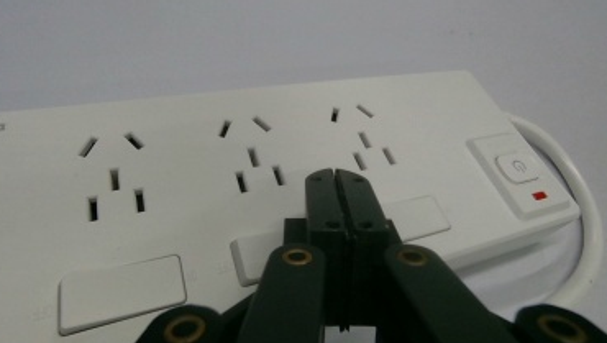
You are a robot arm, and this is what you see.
What's the depth of point (69, 132) in this frame? Tell me briefly.
Seen from the camera, point (69, 132) lies at a depth of 11.3 centimetres.
I'd like to know the distance between point (69, 132) and point (415, 297). Tell me briefly.
The 3D distance between point (69, 132) and point (415, 297) comes to 11.4 centimetres.
Distance, point (266, 207) to point (289, 143)? Tell me briefly.
The direct distance between point (266, 207) and point (289, 143) works out to 2.8 centimetres.
More than 10 centimetres between the camera and point (91, 100)? (yes/no)
yes
